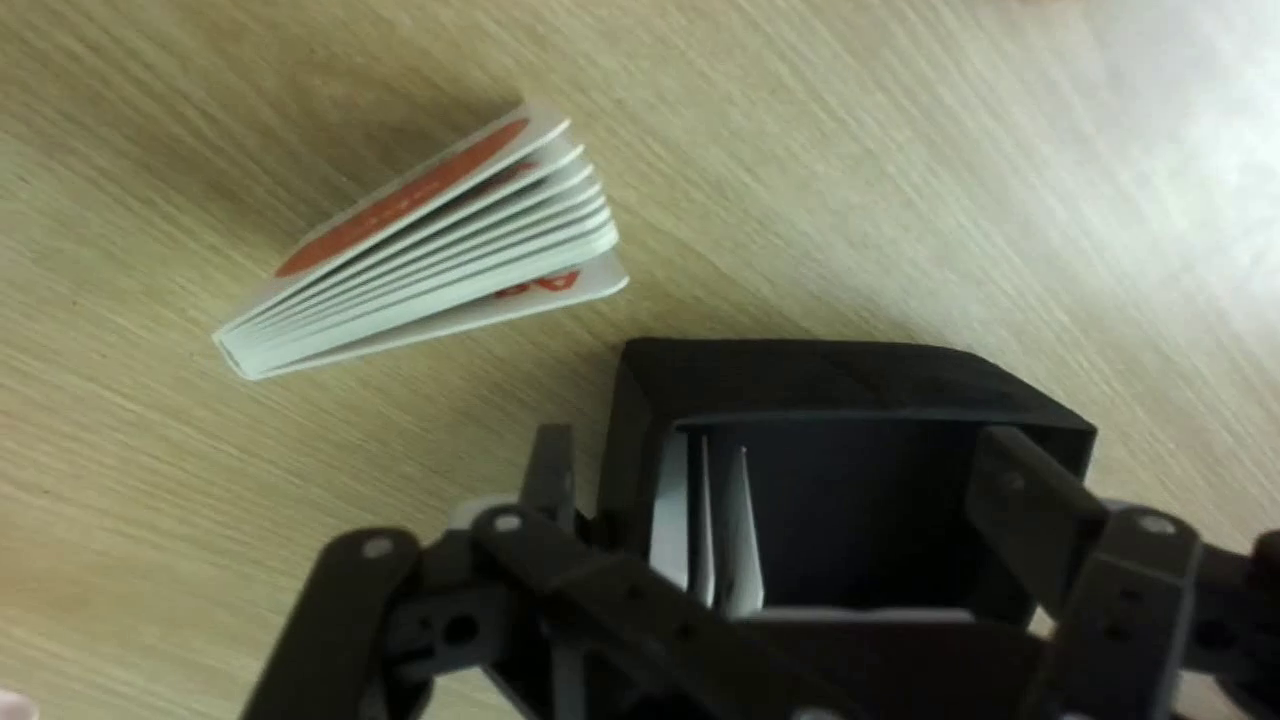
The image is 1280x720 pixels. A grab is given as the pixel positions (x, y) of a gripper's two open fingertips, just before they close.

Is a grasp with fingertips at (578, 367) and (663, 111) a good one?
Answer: No

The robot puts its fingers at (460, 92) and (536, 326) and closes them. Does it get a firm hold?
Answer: Yes

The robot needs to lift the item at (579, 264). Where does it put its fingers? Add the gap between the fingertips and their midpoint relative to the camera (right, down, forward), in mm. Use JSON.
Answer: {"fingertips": [[398, 126], [457, 338]], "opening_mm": 53, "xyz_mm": [-52, -31, 180]}

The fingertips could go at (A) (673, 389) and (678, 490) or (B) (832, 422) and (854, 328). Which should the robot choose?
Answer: B

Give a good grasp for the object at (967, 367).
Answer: [[802, 304], [818, 440]]

